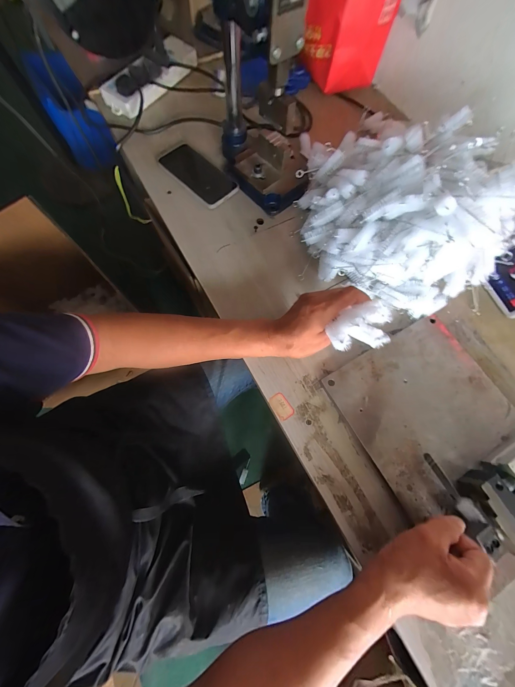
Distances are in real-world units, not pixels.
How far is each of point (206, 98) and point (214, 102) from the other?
0.017m

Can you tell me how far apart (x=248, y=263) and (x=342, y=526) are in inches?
16.19

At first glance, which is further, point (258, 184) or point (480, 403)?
point (258, 184)

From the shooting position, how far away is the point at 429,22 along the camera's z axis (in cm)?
49.8

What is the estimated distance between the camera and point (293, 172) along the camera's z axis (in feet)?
1.507

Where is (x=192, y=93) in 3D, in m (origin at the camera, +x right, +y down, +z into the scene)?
(-0.137, -0.523, 0.532)

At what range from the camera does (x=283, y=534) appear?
0.470 meters

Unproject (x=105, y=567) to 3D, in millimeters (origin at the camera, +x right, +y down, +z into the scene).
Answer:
(-152, 224, 255)

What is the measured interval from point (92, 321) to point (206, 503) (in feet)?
1.205

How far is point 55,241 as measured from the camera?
89.1 centimetres

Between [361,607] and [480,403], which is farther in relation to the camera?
[480,403]

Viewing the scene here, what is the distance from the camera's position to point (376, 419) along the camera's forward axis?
359mm

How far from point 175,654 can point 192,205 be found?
0.721m

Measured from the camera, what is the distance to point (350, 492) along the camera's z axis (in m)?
0.339

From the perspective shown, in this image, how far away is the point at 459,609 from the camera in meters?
0.236

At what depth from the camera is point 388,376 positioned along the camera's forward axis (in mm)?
381

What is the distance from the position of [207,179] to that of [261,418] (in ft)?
2.876

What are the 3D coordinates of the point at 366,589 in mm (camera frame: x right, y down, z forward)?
(113, 255, 264)

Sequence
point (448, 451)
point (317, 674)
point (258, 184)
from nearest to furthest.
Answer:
point (317, 674)
point (448, 451)
point (258, 184)

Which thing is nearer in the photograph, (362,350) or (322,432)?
(322,432)

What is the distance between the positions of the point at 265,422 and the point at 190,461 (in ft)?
2.011

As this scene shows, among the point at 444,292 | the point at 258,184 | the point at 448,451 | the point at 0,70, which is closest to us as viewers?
the point at 448,451

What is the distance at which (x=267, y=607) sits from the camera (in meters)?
0.387
